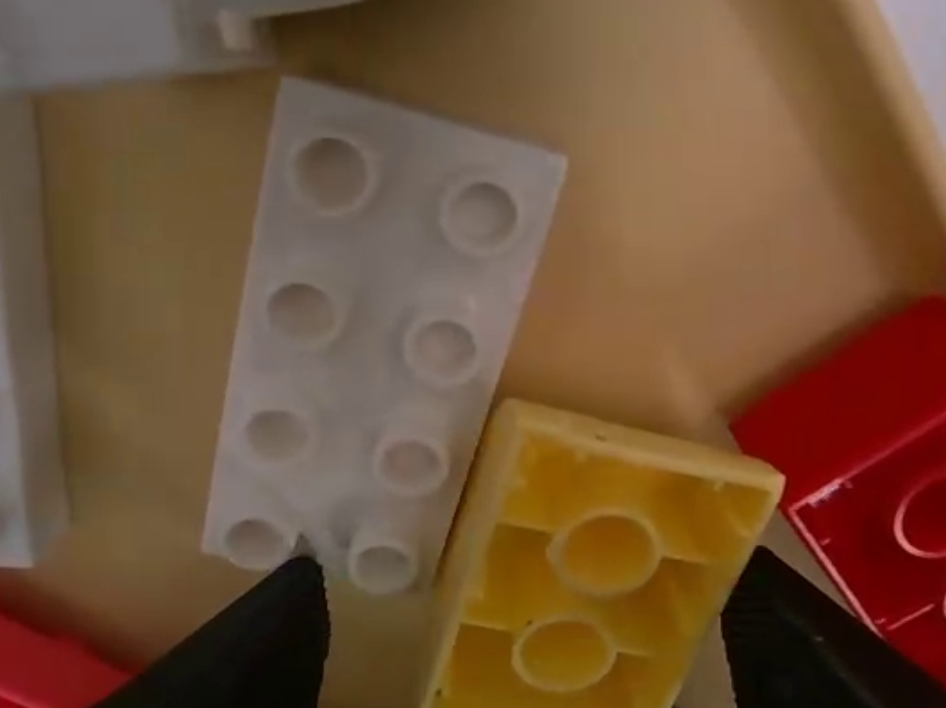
Would lining up on the white block at (x=367, y=322) mean heading right?
[a] Yes
[b] No
b
How far apart are the jaw tips and the yellow block at (x=567, y=651) in m?
0.011 m
What's the camera's distance to the white block at (x=367, y=322)?
[a] 0.157 m
[b] 0.304 m
[c] 0.081 m
c
